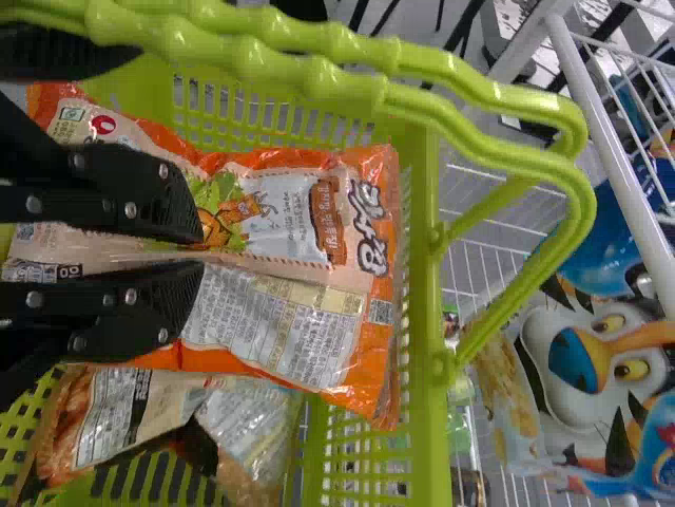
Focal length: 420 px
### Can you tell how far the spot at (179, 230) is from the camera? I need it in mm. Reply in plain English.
The spot at (179, 230) sits 155 mm from the camera.

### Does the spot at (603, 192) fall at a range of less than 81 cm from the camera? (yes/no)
Yes.

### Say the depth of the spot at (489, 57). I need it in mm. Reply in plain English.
The range from the camera to the spot at (489, 57) is 2256 mm.

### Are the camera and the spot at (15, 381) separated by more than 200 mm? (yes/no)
No.

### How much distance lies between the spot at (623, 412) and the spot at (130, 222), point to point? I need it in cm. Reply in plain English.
Straight-line distance, the spot at (623, 412) to the spot at (130, 222): 36.3 cm.

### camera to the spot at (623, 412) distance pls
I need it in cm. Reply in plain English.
The range from the camera to the spot at (623, 412) is 31.5 cm.

